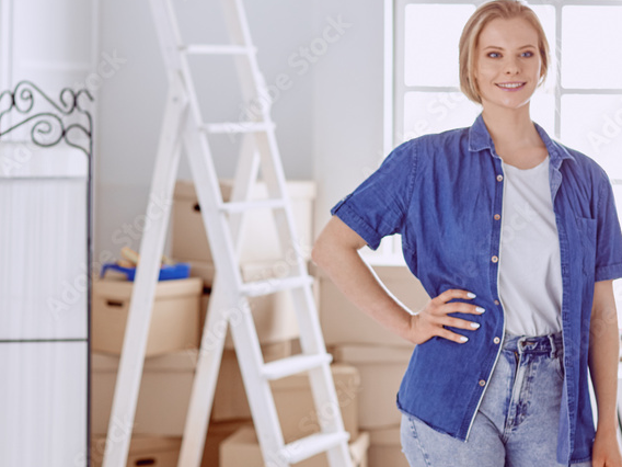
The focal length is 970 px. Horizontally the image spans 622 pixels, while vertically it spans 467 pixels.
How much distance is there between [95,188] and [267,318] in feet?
3.69

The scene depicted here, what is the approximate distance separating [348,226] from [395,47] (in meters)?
2.31

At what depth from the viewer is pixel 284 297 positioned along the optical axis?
345cm

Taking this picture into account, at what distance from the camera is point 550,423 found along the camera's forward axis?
154 cm

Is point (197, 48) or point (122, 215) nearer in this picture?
point (197, 48)

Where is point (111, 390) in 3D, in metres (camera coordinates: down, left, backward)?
(0.56, 0.71, -3.47)

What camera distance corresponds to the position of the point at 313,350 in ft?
10.5

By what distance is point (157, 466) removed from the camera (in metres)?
3.46

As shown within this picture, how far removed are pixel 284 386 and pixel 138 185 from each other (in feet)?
4.09

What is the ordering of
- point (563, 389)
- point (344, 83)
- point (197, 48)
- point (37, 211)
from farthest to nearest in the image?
point (344, 83)
point (197, 48)
point (37, 211)
point (563, 389)

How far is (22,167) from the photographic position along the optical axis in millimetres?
3042

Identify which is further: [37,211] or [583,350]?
[37,211]

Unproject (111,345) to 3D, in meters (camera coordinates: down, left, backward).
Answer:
(0.38, 0.68, -3.32)

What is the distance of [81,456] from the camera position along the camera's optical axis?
8.28 ft

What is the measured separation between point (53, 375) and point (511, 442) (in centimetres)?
139

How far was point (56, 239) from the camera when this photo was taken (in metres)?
2.55

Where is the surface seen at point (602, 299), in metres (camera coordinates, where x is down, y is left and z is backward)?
(0.12, -0.51, -1.67)

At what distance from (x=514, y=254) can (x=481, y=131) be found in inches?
8.8

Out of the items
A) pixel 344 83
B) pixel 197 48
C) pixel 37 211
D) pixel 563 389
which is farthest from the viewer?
pixel 344 83

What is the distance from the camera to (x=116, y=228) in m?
4.09

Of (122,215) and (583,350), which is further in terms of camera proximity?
(122,215)

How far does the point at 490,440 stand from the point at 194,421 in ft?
6.30

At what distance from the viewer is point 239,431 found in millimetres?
3443
